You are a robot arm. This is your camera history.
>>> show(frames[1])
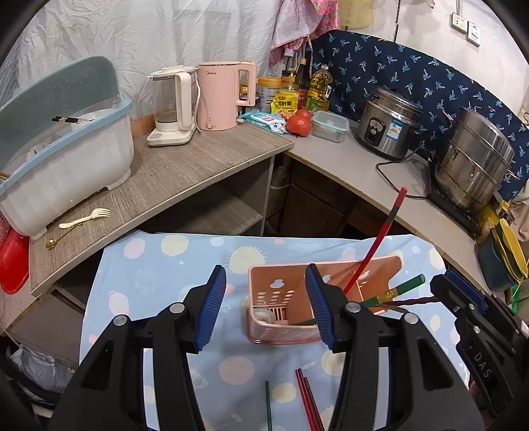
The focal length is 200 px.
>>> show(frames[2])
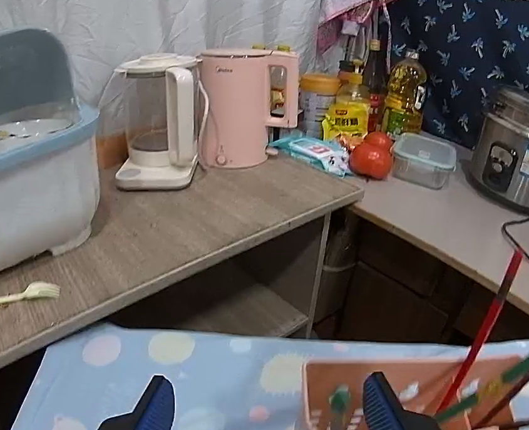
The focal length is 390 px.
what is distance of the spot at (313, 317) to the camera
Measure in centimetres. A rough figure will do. 90
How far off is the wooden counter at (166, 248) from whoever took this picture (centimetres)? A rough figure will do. 52
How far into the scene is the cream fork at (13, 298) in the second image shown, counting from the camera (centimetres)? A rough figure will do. 40
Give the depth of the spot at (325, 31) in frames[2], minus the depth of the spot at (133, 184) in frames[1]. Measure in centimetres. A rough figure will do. 64
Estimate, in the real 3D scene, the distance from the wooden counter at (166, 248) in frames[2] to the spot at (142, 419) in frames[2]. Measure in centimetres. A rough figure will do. 44
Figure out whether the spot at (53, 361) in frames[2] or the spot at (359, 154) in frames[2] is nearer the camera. spot at (53, 361) in frames[2]
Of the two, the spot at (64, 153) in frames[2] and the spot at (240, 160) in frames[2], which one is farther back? spot at (240, 160) in frames[2]
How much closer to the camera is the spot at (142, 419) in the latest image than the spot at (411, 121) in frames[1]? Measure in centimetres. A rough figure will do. 47
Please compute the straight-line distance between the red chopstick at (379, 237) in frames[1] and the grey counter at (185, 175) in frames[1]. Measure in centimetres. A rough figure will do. 40
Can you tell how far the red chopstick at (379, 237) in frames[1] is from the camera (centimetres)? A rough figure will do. 19
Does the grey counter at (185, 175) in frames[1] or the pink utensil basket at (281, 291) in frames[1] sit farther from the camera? grey counter
